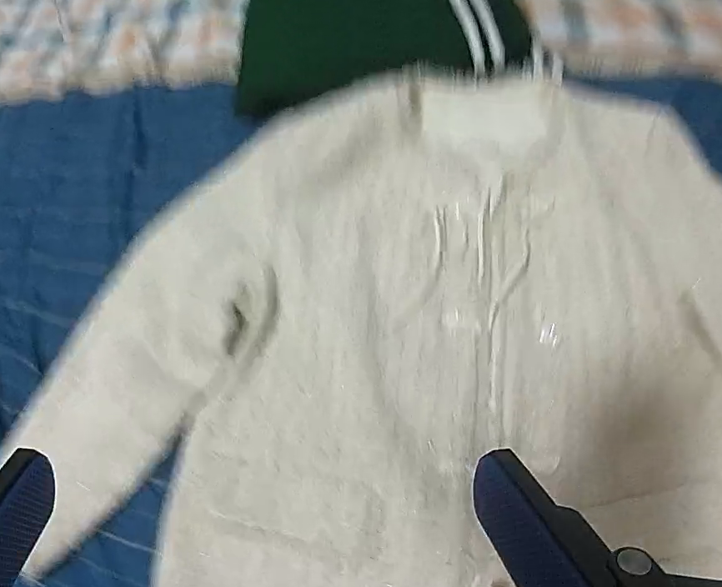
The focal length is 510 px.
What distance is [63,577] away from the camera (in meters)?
0.372

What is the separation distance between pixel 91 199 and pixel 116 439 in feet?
0.969

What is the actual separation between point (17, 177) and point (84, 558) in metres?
0.513

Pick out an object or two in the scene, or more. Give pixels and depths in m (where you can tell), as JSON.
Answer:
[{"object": "cream fuzzy cardigan", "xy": [449, 346]}, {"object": "blue striped bedspread", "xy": [24, 238], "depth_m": 0.540}]

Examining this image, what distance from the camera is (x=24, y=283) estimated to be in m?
0.513

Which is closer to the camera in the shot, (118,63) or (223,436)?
(223,436)

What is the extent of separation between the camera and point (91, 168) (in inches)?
22.12

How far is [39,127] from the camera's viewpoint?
0.612 meters

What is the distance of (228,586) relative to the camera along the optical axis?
1.185 feet

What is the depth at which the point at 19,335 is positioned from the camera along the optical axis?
0.489 m

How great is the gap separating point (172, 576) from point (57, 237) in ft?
1.348

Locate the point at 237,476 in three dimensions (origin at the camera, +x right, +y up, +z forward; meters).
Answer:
(-0.101, -0.156, 0.406)

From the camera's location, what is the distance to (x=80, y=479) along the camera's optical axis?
16.07 inches

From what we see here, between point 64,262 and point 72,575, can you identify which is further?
point 64,262

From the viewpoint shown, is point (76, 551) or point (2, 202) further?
point (2, 202)

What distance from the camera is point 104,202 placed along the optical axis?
53.8 cm

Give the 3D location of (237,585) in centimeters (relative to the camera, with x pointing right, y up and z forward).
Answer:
(-9.2, -24.0, 36.1)

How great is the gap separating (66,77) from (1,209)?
0.239 meters
